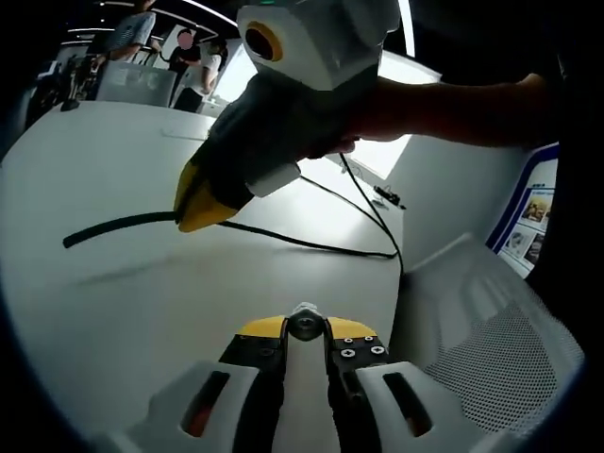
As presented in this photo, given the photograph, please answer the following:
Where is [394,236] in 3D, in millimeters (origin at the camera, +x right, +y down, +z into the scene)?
(281, 25, 579)

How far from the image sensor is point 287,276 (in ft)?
0.63

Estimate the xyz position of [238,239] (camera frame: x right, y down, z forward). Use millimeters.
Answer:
(-70, 11, 201)

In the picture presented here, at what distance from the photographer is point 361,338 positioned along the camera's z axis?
8.2cm

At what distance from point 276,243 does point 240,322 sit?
120mm

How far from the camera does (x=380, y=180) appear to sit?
228.8 centimetres

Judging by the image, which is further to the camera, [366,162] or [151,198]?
[366,162]

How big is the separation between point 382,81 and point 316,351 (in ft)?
0.65

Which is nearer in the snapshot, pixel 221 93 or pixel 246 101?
pixel 246 101

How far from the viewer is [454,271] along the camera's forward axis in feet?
0.99

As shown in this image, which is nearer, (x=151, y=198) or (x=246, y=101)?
(x=246, y=101)

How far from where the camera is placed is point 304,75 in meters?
0.07

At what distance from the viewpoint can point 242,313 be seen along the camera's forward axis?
12.9 centimetres

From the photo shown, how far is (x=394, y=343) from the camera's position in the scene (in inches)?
8.39

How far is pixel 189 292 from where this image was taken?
119 mm

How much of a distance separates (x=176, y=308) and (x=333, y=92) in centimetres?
15.4

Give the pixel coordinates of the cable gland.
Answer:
(304,322)

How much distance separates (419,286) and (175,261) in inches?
15.92
